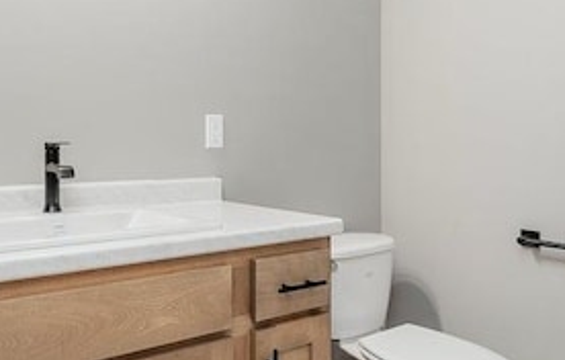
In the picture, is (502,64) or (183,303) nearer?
(183,303)

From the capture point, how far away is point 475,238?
7.32 feet

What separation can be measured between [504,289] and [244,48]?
1.25 m

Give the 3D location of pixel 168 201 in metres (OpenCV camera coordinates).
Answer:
(-0.37, 0.06, 1.76)

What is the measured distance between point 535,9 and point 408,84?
1.75 feet

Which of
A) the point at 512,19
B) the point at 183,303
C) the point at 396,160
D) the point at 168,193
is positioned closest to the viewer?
the point at 183,303

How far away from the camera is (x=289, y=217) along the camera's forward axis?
1553 millimetres

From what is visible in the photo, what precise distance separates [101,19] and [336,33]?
1.01m

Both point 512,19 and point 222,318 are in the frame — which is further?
point 512,19

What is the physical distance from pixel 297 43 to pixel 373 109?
1.63 feet

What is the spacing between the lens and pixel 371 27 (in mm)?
2415

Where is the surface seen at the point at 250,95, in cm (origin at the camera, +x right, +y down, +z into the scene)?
(-13, -31, 200)

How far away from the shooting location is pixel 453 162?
7.46ft

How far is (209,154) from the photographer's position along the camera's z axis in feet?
6.21

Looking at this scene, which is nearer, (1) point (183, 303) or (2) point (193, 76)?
(1) point (183, 303)

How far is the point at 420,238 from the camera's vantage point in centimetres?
240

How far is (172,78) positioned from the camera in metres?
1.78

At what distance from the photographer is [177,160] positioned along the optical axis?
1.80 metres

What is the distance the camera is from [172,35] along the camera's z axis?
1.77 m

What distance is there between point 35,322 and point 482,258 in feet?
5.56

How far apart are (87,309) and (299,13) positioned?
147 centimetres

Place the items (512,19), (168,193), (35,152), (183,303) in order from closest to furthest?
(183,303) < (35,152) < (168,193) < (512,19)

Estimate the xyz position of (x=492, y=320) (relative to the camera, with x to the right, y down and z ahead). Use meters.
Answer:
(0.72, 0.49, 2.20)
